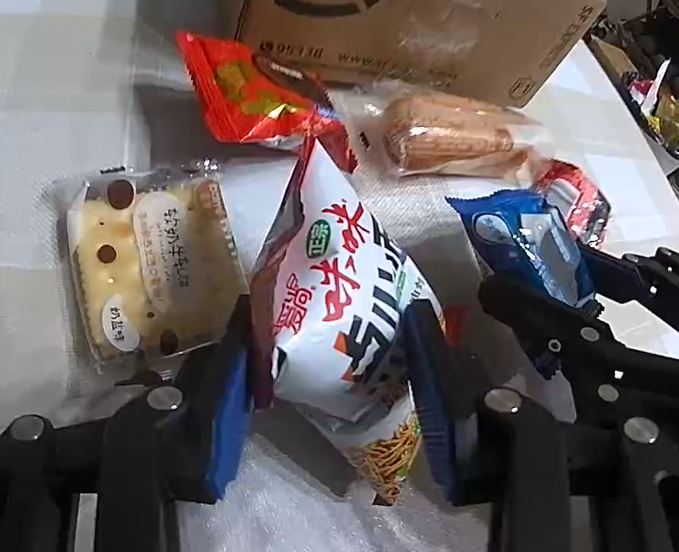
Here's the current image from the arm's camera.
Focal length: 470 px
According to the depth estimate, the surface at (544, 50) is eleven inches from the camera.
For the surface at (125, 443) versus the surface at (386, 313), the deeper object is the surface at (386, 313).
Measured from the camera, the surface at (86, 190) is seven inches away.
